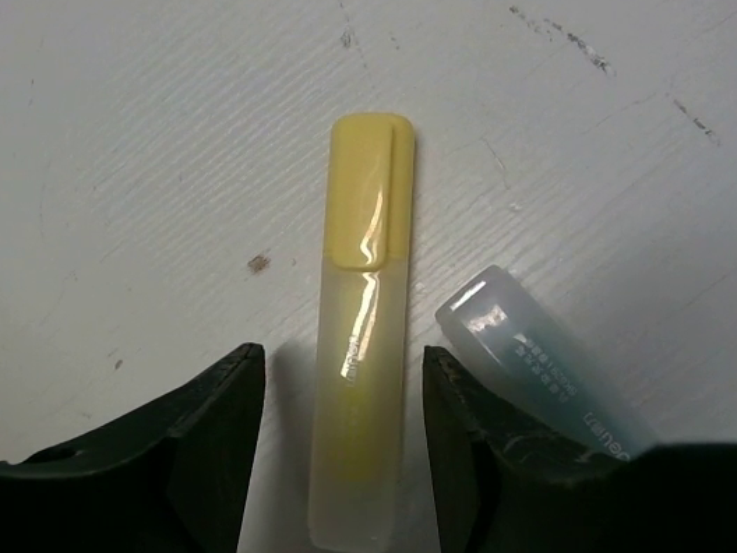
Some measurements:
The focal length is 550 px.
<question>Give the lateral move that would center the gripper on the yellow marker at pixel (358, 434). Answer in millimetres. Return JSON. Positive means right.</question>
<answer>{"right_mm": 5}</answer>
<question>Estimate how far from the lens the yellow marker is. Answer in millimetres. Return JSON.</question>
<answer>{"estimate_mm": 141}</answer>
